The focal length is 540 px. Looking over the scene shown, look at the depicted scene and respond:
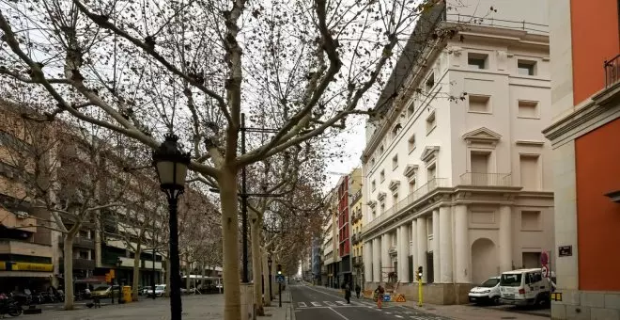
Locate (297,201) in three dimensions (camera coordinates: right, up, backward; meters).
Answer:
(-0.75, -2.46, -31.89)

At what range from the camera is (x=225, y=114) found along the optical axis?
1105 cm

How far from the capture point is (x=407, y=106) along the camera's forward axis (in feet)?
144

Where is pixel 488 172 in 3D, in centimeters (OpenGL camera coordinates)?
(1133, -80, -3425)

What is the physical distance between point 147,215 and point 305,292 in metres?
38.7

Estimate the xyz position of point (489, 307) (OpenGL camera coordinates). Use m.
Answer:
(9.61, -7.85, -28.89)

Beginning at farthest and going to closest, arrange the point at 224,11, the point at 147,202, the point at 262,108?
the point at 147,202 > the point at 262,108 > the point at 224,11

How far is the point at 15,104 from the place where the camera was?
24031mm

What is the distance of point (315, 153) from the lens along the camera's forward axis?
2086cm

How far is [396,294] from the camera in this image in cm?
4056

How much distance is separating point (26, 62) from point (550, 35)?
18237mm

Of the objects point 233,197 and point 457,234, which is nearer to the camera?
point 233,197

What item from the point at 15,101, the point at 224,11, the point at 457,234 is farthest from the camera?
the point at 457,234

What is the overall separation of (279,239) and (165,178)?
3703cm

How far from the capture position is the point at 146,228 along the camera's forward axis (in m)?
39.9

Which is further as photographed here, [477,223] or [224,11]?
[477,223]

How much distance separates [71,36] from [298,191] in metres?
20.7

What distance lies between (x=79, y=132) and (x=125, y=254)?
182ft

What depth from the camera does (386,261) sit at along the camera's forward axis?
53.4 meters

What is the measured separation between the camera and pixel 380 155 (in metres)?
58.7

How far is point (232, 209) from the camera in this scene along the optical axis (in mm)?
12039

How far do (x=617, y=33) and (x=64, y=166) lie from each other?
86.1 feet

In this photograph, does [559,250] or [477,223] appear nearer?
[559,250]
